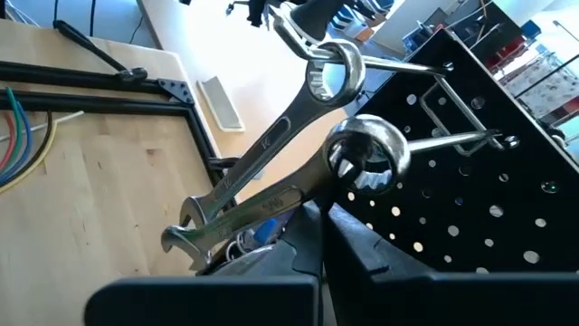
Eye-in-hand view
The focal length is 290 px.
The distance from the camera to point [52, 65] is 47 centimeters.
The distance from the camera to point [182, 33] is 88 centimeters.
The distance from the camera to point [157, 93] is 57 centimeters.
The distance from the camera to point [403, 118] is 18 centimeters.
